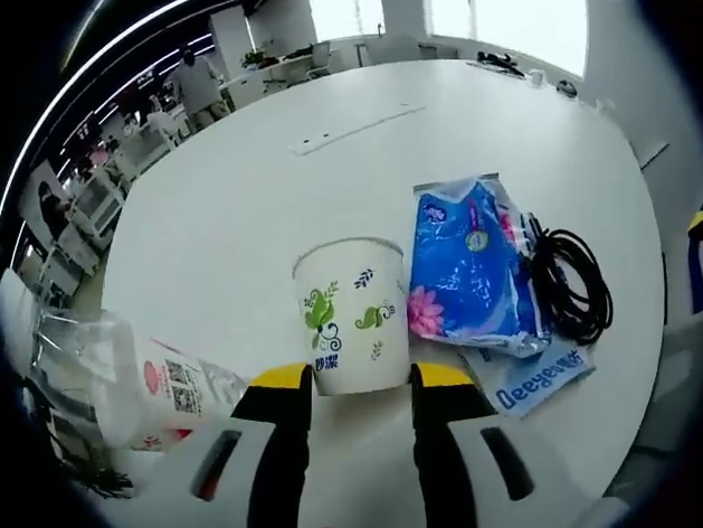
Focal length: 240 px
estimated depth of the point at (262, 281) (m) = 0.205
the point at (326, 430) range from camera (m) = 0.130
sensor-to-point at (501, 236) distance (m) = 0.146
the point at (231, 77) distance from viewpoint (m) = 2.053
